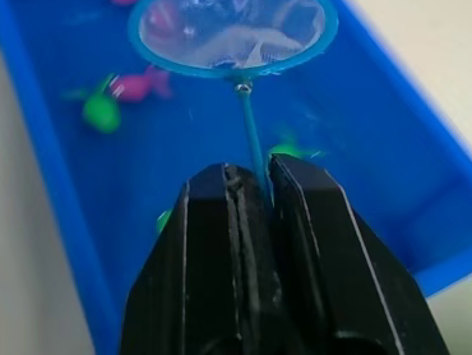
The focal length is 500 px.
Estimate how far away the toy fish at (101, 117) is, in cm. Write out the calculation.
Actual span ≈ 2.5 cm
Edge pixels: (92, 93), (108, 132)
Apparent span = √((108 - 92)² + (132 - 93)²) = 42 px
Distance = focal length · actual span / apparent span = 500 · 2.5 / 42 = 29.8 cm
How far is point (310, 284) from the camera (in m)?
0.06
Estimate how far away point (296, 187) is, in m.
0.07
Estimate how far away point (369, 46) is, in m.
0.28
